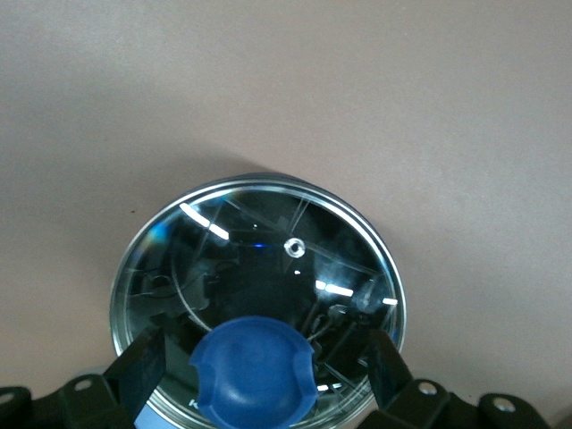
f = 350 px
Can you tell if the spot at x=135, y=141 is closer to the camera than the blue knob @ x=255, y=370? no
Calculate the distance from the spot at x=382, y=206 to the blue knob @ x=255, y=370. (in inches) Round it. roughly 6 in
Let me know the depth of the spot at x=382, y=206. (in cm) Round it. roughly 27 cm
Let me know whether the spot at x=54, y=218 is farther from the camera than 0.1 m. yes
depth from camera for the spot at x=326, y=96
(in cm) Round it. roughly 25 cm
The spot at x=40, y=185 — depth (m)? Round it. roughly 0.26 m
